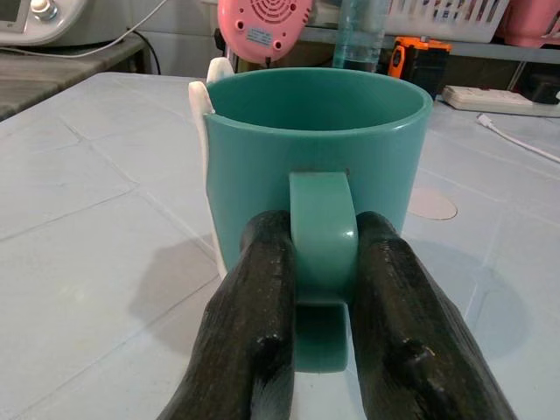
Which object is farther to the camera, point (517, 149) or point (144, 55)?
point (144, 55)

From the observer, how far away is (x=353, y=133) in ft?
0.294

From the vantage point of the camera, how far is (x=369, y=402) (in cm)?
6.7

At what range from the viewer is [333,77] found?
16.2 centimetres

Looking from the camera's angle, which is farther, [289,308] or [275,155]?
[275,155]

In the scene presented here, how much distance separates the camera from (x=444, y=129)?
43.5 centimetres

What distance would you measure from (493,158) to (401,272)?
0.367m

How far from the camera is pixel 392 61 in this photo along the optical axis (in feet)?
1.713

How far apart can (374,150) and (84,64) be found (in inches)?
24.34

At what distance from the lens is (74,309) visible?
155mm

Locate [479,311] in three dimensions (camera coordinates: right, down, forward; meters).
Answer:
(0.101, 0.054, 0.178)

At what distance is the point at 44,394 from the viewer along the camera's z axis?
0.402ft

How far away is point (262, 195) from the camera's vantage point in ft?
0.338

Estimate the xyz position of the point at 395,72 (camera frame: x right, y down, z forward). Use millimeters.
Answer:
(170, -192, 519)

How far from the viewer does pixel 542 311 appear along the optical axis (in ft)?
0.594

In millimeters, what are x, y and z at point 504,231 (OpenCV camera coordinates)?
(156, 19, 245)

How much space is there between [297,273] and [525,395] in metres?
0.128

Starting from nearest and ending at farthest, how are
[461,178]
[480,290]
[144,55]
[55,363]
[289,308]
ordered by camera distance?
1. [289,308]
2. [55,363]
3. [480,290]
4. [461,178]
5. [144,55]

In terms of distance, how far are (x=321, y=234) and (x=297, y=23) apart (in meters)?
0.498

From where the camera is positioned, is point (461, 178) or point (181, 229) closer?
point (181, 229)

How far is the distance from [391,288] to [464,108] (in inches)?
21.30

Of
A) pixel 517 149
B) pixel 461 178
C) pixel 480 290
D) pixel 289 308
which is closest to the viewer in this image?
pixel 289 308

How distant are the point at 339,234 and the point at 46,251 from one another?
0.175 m
